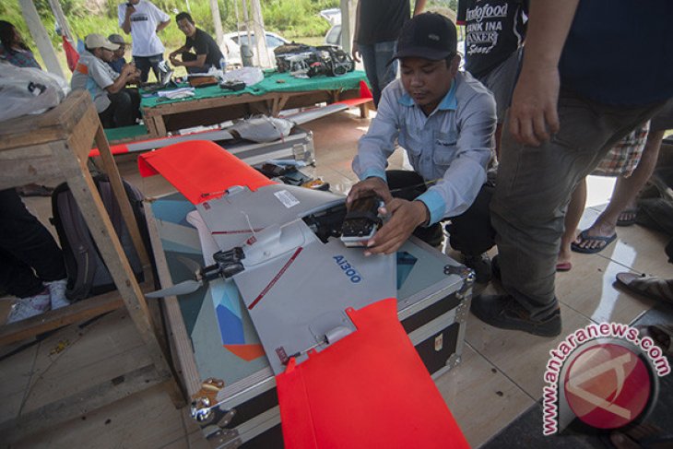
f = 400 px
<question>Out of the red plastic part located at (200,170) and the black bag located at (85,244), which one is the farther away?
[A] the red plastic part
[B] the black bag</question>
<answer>[A] the red plastic part</answer>
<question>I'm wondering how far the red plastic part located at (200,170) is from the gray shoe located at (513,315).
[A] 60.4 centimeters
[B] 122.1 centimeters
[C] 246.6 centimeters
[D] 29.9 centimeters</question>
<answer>[B] 122.1 centimeters</answer>
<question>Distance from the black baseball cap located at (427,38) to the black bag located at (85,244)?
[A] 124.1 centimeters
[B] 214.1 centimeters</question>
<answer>[A] 124.1 centimeters</answer>
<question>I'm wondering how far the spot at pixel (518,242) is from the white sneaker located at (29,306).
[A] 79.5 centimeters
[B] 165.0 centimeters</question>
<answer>[B] 165.0 centimeters</answer>
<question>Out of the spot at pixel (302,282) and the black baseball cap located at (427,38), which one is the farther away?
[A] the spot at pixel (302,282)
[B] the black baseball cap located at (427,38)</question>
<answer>[B] the black baseball cap located at (427,38)</answer>
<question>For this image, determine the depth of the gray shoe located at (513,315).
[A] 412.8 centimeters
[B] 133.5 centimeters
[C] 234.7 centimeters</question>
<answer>[B] 133.5 centimeters</answer>
